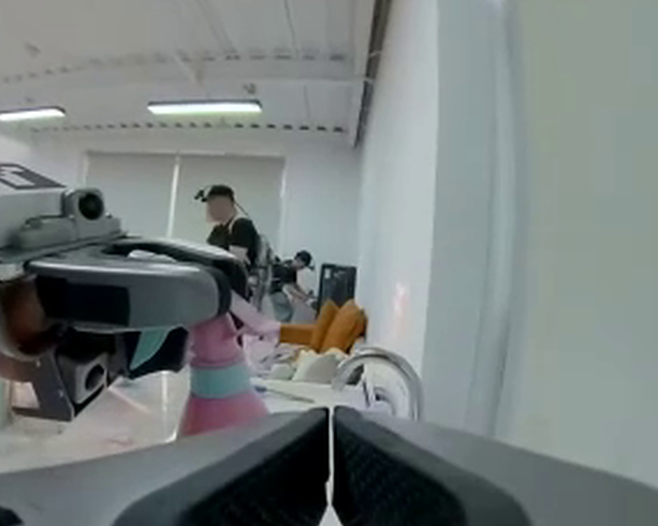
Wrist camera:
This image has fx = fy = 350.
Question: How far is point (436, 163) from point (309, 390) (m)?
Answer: Around 0.705 metres.

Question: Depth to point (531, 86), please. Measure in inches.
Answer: Around 24.4 inches.

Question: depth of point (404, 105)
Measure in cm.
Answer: Around 122.8 centimetres.

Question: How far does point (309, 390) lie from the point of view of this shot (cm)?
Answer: Around 98.9 centimetres.

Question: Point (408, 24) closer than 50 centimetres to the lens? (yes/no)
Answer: No.

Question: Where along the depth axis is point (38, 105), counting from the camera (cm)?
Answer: Around 324.9 centimetres.

